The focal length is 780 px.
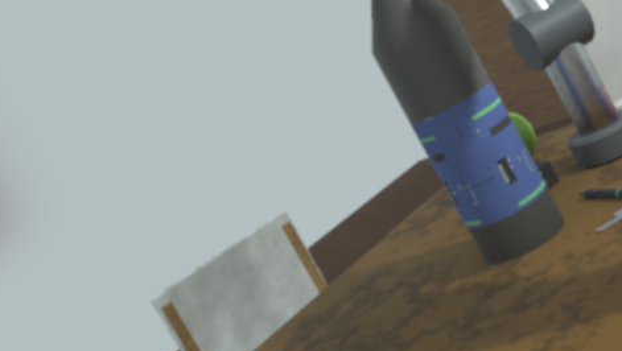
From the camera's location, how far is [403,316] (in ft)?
2.460

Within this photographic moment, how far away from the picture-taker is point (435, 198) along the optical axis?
1.141 m

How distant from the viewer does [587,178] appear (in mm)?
833

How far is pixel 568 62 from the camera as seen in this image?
836 millimetres

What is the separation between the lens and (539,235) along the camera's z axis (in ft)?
2.357
